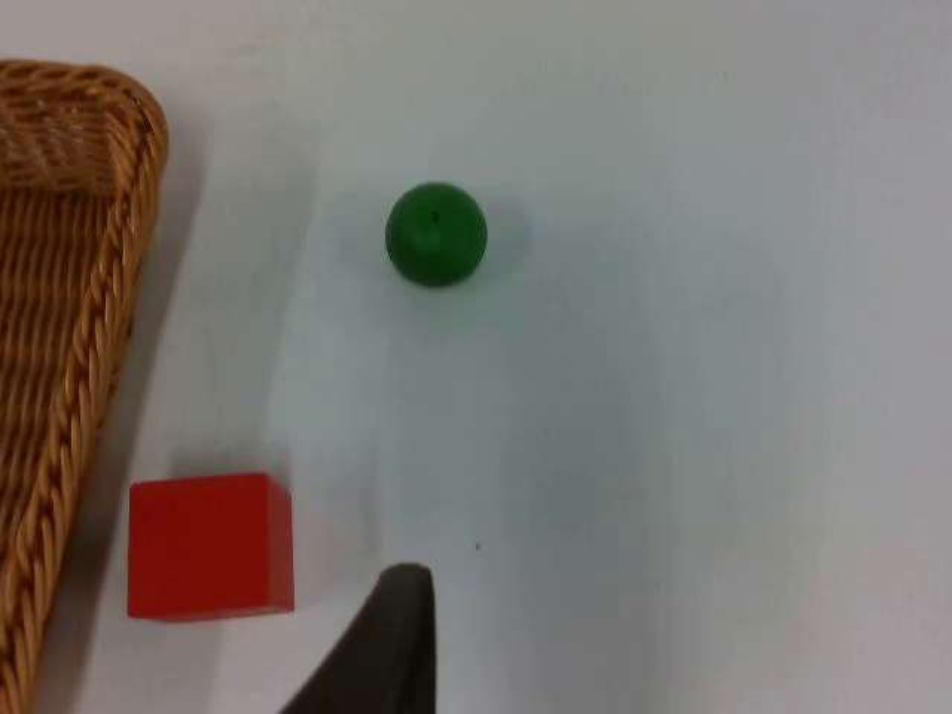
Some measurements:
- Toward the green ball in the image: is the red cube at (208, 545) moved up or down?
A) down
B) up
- B) up
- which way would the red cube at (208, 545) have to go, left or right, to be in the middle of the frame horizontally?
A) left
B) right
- B) right
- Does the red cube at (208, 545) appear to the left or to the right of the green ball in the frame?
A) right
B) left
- B) left
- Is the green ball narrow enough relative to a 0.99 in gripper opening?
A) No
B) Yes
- A) No
